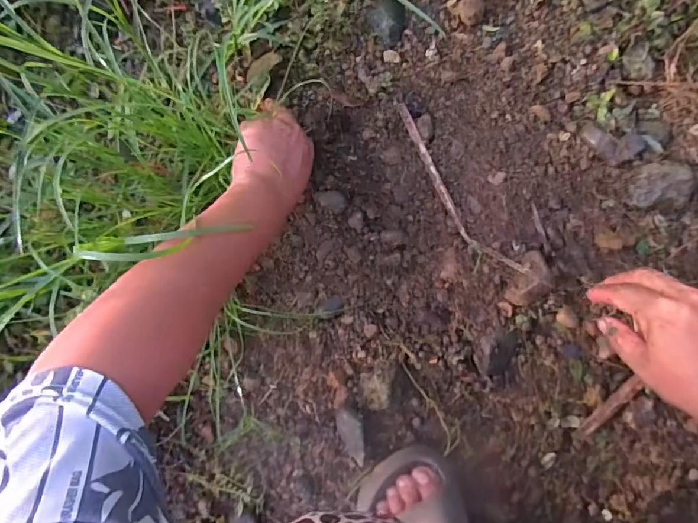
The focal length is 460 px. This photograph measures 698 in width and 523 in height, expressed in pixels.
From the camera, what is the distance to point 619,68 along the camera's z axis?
48.0 centimetres

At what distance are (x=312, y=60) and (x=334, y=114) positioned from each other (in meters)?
0.072

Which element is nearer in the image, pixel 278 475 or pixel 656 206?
pixel 656 206

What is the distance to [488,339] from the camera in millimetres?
479

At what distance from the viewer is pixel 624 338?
348mm

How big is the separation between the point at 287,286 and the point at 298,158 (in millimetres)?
153

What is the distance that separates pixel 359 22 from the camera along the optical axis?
1.729 feet

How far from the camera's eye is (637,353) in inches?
13.14

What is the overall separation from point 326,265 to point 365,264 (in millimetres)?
45

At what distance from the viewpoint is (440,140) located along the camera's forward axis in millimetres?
495

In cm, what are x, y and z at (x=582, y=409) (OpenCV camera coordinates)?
(24.6, 15.5, 48.1)

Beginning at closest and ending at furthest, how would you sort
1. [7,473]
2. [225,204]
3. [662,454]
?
[7,473], [225,204], [662,454]

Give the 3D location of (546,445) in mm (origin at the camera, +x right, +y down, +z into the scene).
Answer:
(209, 194, 484)

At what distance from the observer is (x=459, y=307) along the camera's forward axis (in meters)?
0.486

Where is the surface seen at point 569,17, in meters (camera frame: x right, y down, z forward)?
(0.238, -0.263, 0.493)

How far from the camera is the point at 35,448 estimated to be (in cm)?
21.3

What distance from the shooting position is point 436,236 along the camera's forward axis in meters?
0.504

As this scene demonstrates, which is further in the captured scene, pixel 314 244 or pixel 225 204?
pixel 314 244

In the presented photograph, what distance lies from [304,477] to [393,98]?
17.27 inches

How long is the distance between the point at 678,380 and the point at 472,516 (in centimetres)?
27.8

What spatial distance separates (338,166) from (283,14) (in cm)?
19.3

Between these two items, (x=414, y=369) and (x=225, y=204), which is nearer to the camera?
(x=225, y=204)

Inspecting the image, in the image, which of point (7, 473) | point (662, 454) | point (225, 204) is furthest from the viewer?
point (662, 454)
